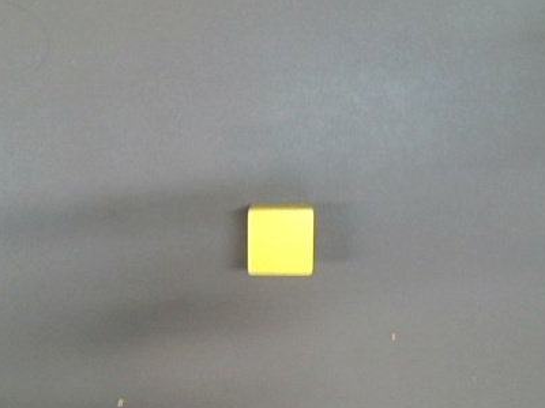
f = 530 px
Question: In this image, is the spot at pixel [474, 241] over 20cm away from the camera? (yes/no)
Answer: Yes.

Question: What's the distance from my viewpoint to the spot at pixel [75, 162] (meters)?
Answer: 0.436

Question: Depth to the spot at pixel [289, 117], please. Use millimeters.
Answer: 433

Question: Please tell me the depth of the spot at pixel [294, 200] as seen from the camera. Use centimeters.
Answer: 43.9

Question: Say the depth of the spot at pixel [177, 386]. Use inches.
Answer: 17.8

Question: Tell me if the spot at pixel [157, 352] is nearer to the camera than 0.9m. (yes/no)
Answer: Yes.

